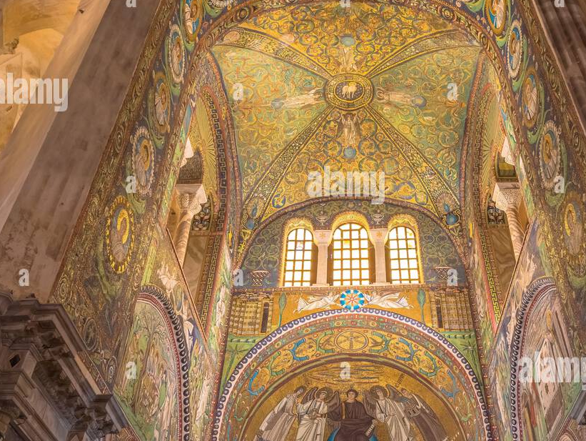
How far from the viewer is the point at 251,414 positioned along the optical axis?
46.1 ft

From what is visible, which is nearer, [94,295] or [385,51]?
[94,295]

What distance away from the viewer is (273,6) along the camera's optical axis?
423 inches

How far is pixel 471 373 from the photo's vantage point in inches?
504

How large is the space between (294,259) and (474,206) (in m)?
4.51

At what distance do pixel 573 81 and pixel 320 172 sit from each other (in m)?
8.98

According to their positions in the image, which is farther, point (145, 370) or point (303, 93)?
point (303, 93)

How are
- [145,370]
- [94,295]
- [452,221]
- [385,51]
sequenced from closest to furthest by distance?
1. [94,295]
2. [145,370]
3. [385,51]
4. [452,221]

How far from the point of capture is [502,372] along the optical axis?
1179 cm

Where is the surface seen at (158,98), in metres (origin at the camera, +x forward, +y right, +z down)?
(7.97, -1.67, -1.52)

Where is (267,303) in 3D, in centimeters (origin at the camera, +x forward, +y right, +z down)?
(1434, -57, 189)

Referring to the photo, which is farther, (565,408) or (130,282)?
(565,408)

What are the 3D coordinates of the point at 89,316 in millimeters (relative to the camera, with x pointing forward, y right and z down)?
(5907, -1858, 879)

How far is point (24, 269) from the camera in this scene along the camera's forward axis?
5242 millimetres

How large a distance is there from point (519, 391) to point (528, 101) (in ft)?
18.6

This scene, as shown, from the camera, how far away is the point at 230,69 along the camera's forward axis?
44.2 ft

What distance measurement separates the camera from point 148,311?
33.9 feet

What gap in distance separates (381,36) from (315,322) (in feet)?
20.7

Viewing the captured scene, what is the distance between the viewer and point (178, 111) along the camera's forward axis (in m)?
8.64

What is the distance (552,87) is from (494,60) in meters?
2.23

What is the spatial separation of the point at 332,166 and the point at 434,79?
331cm

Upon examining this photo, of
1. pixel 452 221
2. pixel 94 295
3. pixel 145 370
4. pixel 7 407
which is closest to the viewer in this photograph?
pixel 7 407

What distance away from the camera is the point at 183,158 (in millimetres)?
11276
